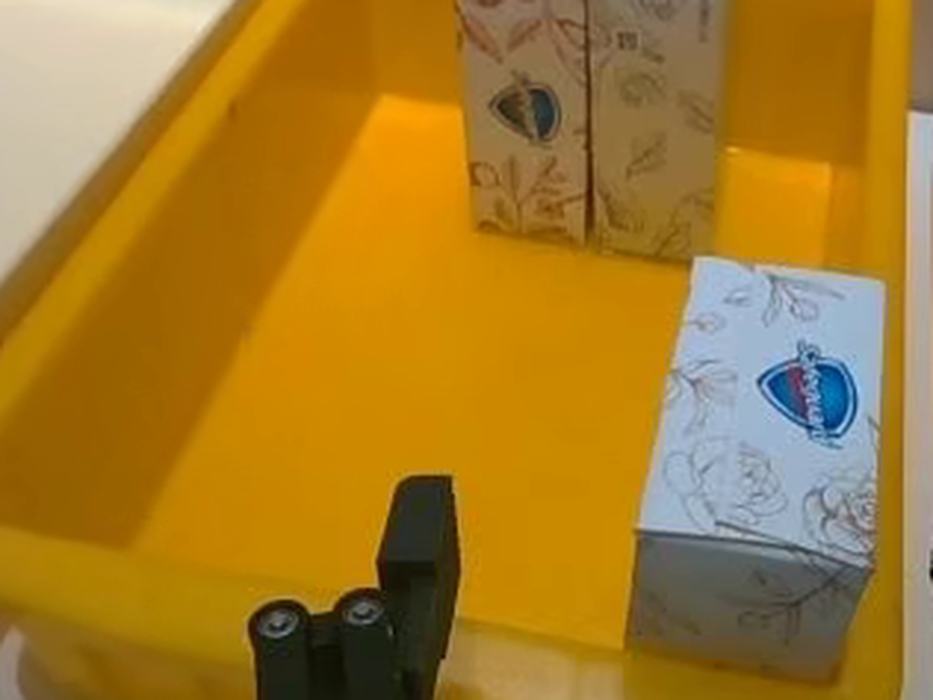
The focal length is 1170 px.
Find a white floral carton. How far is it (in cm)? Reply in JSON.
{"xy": [757, 524], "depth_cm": 17.0}
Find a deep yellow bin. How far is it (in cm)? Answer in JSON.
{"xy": [284, 326], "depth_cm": 32.8}
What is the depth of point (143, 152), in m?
0.27
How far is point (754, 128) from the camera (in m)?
0.38
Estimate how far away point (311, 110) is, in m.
0.34
